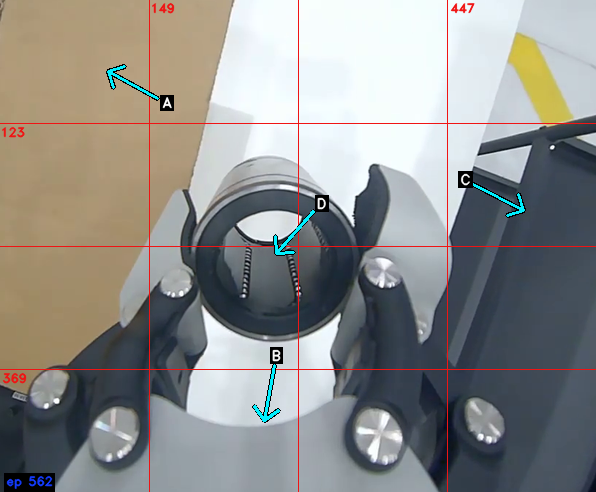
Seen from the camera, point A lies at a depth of 156 mm.
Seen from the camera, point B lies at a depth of 385 mm.
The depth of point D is 152 mm.
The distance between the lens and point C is 609 mm.
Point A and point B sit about 357 mm from each other.
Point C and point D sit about 601 mm from each other.
